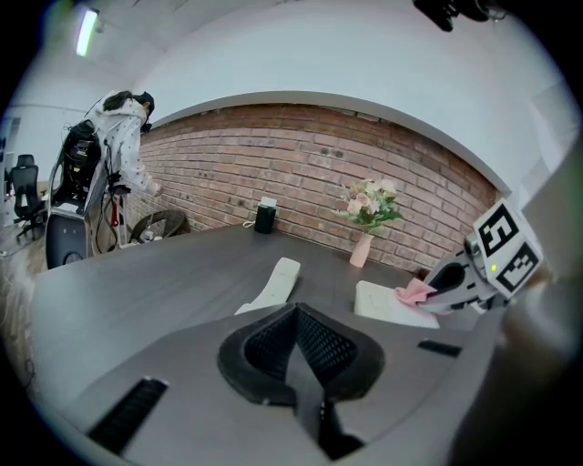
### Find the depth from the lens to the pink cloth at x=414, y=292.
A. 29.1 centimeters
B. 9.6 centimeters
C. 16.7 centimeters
C. 16.7 centimeters

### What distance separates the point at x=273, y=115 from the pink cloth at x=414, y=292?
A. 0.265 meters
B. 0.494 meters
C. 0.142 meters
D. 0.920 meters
D. 0.920 meters

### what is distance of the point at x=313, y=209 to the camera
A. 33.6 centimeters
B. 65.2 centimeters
B. 65.2 centimeters

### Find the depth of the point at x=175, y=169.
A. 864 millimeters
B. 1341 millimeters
A. 864 millimeters

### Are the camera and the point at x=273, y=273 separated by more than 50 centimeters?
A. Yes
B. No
B. No

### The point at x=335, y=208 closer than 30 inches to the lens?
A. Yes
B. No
A. Yes

